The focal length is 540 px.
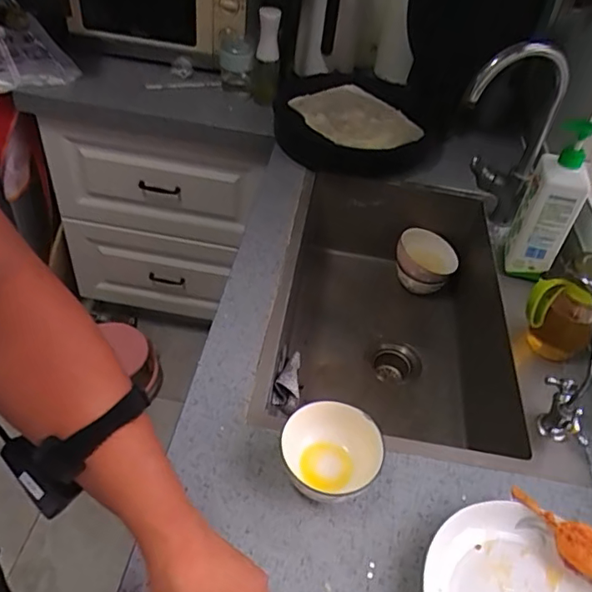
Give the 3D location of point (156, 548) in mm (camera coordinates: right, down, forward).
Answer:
(-105, 189, 404)

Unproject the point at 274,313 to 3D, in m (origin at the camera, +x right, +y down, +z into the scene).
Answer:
(-0.032, 0.027, 0.821)

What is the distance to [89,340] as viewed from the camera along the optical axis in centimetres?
40.9

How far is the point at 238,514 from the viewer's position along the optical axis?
1.969ft

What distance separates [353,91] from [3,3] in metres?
0.77

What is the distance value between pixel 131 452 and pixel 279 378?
1.399ft

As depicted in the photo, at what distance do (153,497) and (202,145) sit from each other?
1.01 m

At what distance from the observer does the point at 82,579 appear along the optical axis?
4.115 ft

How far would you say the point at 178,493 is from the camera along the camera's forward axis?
0.42m

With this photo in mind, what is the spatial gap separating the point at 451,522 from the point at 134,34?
1359mm

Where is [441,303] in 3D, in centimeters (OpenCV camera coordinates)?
(31.3, 1.5, 115.7)

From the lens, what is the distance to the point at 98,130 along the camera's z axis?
4.335ft

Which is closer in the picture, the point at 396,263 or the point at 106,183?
the point at 396,263

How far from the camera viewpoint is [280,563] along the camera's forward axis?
0.57m

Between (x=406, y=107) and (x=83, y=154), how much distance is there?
80.7 cm

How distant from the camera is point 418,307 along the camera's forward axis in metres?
1.17

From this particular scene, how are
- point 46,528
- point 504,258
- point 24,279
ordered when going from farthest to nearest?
point 46,528
point 504,258
point 24,279

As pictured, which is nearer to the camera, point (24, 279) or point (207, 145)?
point (24, 279)

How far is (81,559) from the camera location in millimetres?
1266

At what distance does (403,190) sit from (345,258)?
8.10 inches

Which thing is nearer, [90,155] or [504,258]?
[504,258]

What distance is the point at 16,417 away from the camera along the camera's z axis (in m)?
0.40

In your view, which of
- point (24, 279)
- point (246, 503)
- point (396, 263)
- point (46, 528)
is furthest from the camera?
point (46, 528)
